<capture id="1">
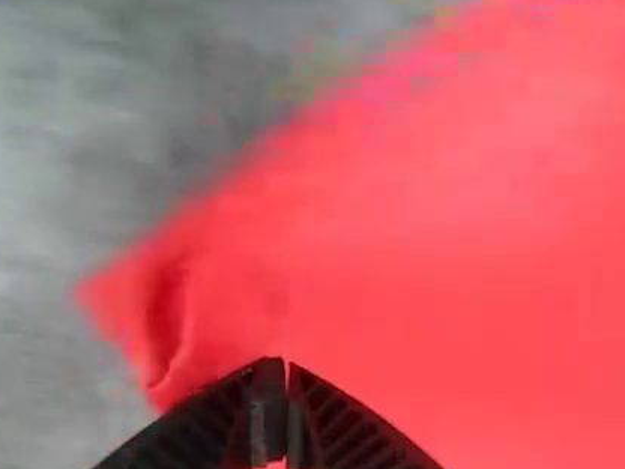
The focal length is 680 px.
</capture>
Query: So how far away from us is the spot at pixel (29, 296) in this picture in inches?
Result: From the viewpoint of this photo, the spot at pixel (29, 296) is 6.2 inches away.
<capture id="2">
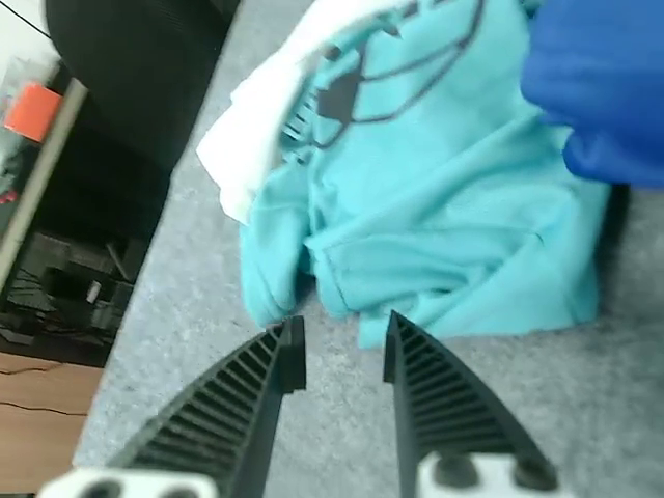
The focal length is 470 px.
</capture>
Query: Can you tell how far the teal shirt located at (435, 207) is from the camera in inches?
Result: From where the picture was taken, the teal shirt located at (435, 207) is about 8.0 inches away.
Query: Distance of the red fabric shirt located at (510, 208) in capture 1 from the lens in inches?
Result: The red fabric shirt located at (510, 208) in capture 1 sits 5.4 inches from the camera.
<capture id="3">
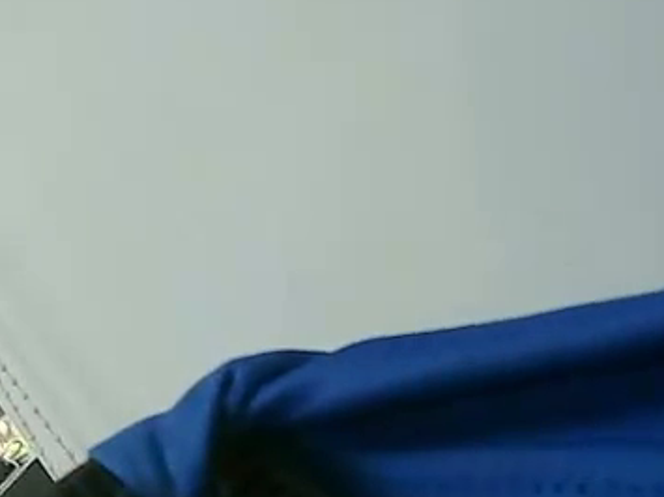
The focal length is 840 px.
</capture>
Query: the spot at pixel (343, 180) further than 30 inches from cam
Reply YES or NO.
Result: NO.
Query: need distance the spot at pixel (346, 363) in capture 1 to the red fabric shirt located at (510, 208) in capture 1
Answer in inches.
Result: The red fabric shirt located at (510, 208) in capture 1 lies at a distance from the spot at pixel (346, 363) in capture 1 of about 1.9 inches.
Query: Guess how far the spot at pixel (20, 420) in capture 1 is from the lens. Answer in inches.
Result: The camera sees the spot at pixel (20, 420) in capture 1 at a depth of 6.9 inches.
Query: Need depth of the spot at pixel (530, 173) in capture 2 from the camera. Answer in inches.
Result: From the lens, the spot at pixel (530, 173) in capture 2 is about 7.4 inches away.
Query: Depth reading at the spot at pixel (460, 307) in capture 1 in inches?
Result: From where the picture was taken, the spot at pixel (460, 307) in capture 1 is about 5.6 inches away.
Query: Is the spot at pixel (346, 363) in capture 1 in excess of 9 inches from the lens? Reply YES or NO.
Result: NO.
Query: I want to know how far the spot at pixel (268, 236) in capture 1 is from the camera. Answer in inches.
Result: In camera coordinates, the spot at pixel (268, 236) in capture 1 has a depth of 5.4 inches.
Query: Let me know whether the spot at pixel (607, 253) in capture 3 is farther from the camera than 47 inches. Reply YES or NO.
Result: NO.
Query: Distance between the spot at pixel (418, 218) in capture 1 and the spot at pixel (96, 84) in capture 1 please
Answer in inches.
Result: Taking depth into account, the spot at pixel (418, 218) in capture 1 and the spot at pixel (96, 84) in capture 1 are 2.7 inches apart.
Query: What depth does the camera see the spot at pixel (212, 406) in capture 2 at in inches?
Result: From where the picture was taken, the spot at pixel (212, 406) in capture 2 is about 3.7 inches away.
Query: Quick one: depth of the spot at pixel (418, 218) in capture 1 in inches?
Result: The distance between the lens and the spot at pixel (418, 218) in capture 1 is 5.4 inches.
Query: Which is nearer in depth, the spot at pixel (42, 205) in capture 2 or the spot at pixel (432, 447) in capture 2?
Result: Of the spot at pixel (42, 205) in capture 2 and the spot at pixel (432, 447) in capture 2, the lower depth value goes to the spot at pixel (432, 447) in capture 2.
